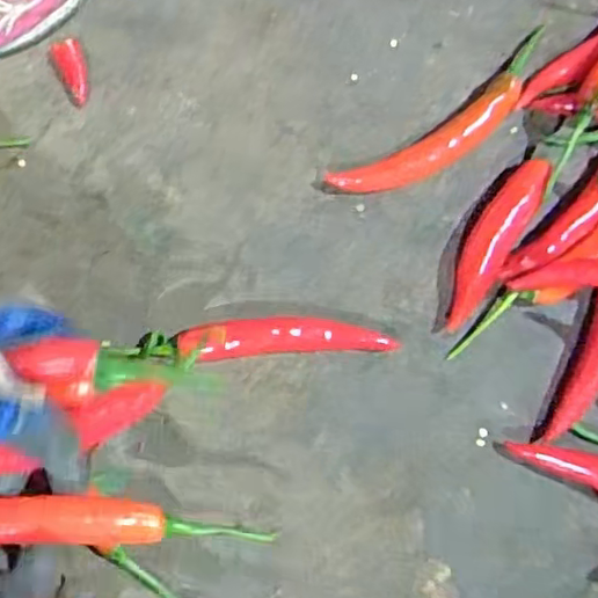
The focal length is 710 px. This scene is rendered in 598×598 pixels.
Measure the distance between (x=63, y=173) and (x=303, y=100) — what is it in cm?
14.4

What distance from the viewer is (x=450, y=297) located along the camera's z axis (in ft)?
1.282

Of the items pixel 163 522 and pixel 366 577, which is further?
pixel 366 577

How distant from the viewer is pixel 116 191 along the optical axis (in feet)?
1.284

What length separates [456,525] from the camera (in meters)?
0.373

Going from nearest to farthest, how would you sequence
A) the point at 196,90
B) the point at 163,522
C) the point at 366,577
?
the point at 163,522 < the point at 366,577 < the point at 196,90

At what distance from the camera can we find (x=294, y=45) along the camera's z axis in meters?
0.412

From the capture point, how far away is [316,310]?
0.386 m

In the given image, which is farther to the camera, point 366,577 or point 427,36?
point 427,36

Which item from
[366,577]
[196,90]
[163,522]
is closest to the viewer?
[163,522]

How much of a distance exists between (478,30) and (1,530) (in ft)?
1.197

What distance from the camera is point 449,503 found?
1.230ft

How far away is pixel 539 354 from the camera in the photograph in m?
0.392

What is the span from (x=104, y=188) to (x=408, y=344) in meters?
0.188

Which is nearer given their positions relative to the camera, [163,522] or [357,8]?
[163,522]

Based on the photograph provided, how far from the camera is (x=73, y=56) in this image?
38.7 centimetres

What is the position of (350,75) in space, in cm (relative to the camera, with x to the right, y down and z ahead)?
(3.0, -13.1, 41.0)

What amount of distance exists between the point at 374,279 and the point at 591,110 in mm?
147

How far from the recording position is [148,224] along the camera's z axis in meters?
0.391

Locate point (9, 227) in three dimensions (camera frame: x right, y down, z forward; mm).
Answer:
(-159, -39, 380)

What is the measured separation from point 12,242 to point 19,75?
4.06 inches

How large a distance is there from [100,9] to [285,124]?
0.133 metres

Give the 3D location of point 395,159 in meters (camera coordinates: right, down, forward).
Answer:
(0.054, -0.078, 0.396)
